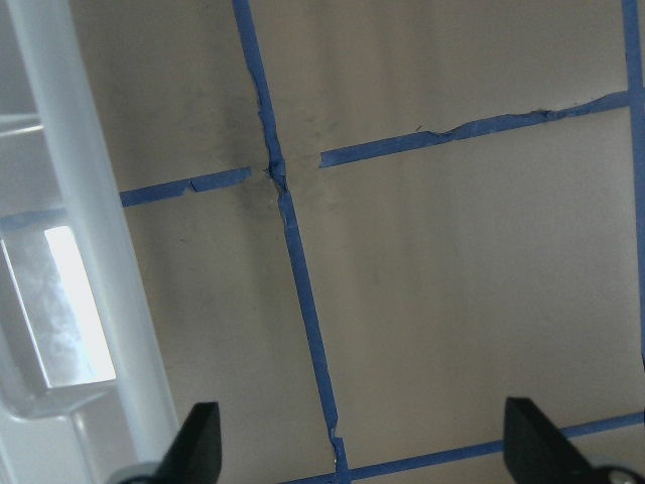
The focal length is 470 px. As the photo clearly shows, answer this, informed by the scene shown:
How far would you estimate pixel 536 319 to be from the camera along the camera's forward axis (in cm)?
33.4

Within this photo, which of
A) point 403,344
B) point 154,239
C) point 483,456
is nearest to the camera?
point 154,239

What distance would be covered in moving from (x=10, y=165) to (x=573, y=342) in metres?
0.41

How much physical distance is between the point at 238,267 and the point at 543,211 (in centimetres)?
21.2

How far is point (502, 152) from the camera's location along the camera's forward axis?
30.7 cm

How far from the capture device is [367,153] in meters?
0.30

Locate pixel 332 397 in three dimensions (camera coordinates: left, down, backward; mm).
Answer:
(-3, 117, -343)

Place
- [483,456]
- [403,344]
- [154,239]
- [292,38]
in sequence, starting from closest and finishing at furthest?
[292,38] < [154,239] < [403,344] < [483,456]

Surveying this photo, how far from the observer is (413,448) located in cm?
35.5

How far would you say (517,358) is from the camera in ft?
1.12

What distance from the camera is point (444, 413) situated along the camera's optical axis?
0.35 meters

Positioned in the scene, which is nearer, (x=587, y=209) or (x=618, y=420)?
(x=587, y=209)

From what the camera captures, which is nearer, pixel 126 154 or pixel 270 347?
pixel 126 154

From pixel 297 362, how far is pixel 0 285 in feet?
0.69

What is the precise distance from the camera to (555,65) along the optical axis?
0.972 ft

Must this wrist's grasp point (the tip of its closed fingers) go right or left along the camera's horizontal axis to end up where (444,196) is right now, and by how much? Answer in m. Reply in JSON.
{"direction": "right", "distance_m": 0.067}

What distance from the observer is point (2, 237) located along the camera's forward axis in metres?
0.31

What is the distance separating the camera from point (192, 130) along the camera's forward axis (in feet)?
0.98

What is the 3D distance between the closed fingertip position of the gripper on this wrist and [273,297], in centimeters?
17.4

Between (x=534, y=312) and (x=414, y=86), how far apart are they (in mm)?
180

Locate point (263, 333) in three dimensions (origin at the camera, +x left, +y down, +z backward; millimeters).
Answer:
(46, 67, -331)

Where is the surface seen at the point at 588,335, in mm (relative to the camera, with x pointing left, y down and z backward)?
(-189, 70, -338)

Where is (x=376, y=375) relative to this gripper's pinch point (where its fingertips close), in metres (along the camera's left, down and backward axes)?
(-0.024, 0.040, -0.181)

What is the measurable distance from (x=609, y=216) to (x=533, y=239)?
54 millimetres

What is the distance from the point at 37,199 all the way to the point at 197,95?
12.6 centimetres

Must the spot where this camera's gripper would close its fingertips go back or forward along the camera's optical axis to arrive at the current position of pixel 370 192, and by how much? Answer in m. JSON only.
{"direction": "forward", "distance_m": 0.151}

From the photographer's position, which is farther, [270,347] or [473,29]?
[270,347]
